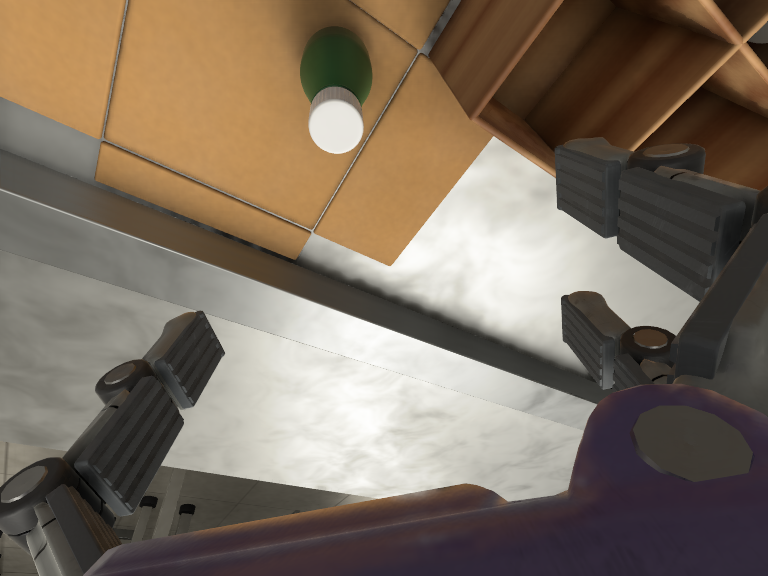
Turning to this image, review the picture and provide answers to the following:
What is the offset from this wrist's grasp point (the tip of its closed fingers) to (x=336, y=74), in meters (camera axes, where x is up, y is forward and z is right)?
(0.096, 0.030, -0.019)

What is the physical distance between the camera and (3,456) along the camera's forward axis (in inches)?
76.51

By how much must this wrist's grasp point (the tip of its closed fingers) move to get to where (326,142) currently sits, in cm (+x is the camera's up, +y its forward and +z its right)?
(6.1, 1.6, -2.2)

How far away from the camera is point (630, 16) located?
0.207 meters

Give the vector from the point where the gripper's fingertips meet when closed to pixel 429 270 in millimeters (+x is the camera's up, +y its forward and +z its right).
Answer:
(17, 194, 40)

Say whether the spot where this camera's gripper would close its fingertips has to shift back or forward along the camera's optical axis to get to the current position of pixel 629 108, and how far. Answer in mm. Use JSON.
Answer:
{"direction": "forward", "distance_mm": 39}

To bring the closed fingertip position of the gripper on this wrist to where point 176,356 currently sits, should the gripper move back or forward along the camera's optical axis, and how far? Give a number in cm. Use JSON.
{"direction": "back", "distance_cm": 2.0}

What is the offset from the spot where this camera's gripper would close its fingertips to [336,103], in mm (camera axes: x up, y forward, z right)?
(72, 7, -17)

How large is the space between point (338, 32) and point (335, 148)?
0.081 meters

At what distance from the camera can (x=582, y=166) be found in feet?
0.355

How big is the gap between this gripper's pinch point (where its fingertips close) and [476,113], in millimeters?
80

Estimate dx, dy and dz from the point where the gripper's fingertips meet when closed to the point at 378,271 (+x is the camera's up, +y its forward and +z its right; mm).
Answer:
(16, 190, -3)

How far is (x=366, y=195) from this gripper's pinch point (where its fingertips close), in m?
0.153

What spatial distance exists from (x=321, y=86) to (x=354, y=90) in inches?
0.57

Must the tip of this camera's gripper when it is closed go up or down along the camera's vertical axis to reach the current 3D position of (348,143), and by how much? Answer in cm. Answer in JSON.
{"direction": "up", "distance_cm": 6.1}

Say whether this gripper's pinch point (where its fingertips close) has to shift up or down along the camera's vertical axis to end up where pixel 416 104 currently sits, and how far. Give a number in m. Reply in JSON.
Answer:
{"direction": "up", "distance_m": 0.114}

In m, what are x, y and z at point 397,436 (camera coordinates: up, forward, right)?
(-0.195, 0.531, 0.018)

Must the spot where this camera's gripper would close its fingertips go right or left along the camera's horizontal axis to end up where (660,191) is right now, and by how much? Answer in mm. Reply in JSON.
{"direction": "right", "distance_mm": 57}

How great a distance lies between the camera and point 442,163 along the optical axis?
273mm

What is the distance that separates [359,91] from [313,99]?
0.089 ft
